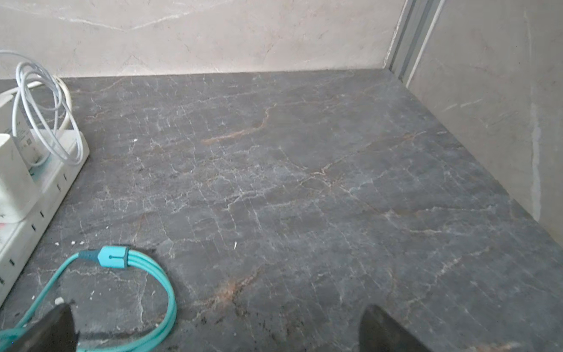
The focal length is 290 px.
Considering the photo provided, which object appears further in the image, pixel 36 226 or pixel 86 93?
pixel 86 93

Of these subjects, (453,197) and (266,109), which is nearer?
(453,197)

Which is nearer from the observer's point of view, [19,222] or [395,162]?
[19,222]

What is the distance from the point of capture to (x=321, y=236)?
9.97 inches

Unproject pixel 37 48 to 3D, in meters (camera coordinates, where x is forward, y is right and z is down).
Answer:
(0.373, -0.385, -0.187)

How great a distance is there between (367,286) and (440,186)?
13.7 cm

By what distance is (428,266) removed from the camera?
0.822ft

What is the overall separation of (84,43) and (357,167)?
43.0 cm

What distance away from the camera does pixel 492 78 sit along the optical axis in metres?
0.391

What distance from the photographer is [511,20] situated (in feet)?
1.207

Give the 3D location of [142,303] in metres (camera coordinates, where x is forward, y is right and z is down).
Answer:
(0.193, -0.098, 0.084)

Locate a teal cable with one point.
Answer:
(136,264)

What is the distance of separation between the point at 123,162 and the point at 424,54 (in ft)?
1.514

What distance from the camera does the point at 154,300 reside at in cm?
19.6

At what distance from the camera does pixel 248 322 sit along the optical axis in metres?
0.198

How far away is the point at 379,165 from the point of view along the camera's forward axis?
0.325 m

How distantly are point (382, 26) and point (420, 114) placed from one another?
0.168 m

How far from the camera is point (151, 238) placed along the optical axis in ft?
0.743
